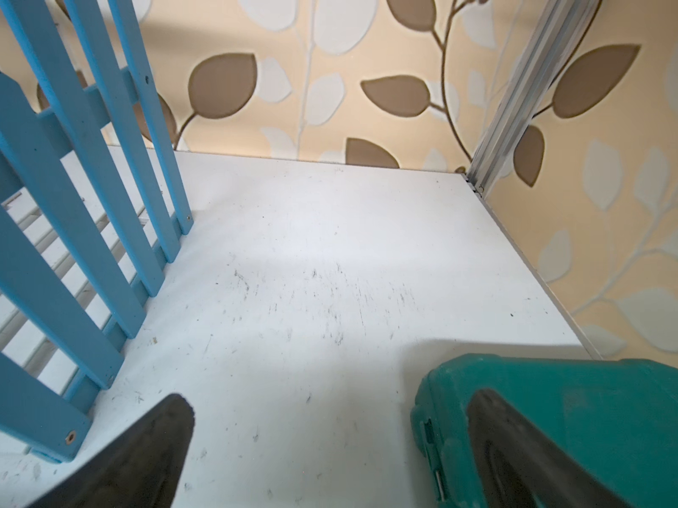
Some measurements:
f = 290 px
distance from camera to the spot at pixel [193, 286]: 0.258 m
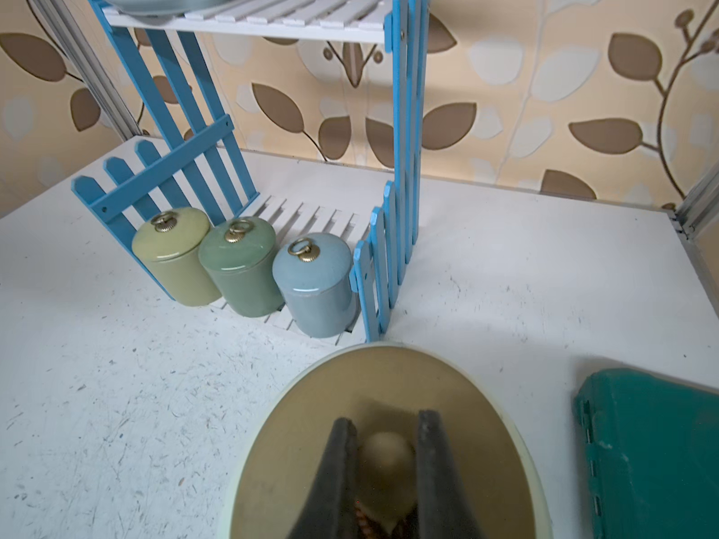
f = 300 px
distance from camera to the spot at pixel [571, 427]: 0.291 m
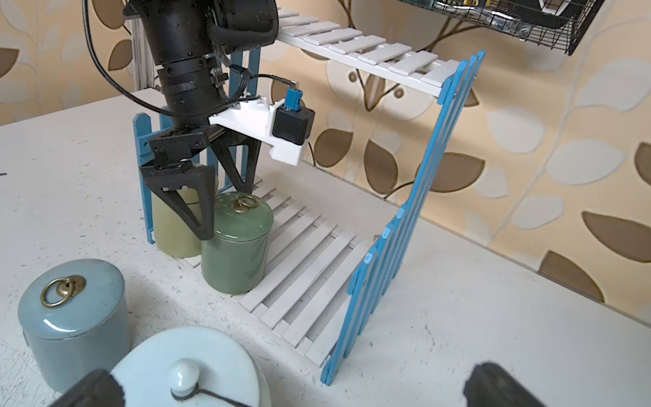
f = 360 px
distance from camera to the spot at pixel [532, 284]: 0.588 m
